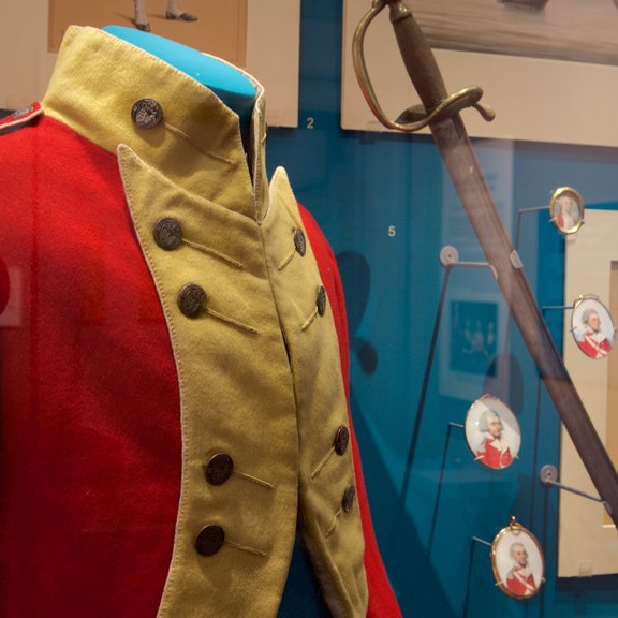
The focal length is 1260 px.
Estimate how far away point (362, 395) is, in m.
1.027
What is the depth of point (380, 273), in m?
1.027
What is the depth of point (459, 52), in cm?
101.4
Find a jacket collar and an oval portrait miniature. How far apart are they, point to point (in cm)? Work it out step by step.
Jacket collar: pixel (181, 126), depth ≈ 78.5 cm
Oval portrait miniature: pixel (517, 562), depth ≈ 104.5 cm
Difference in the image plane ≈ 41.1 cm
Depth difference = 104.5 − 78.5 = 26.0 cm
Distance = √(difference in the image plane² + depth difference²) = √(41.1² + 26.0²) = 48.6 cm
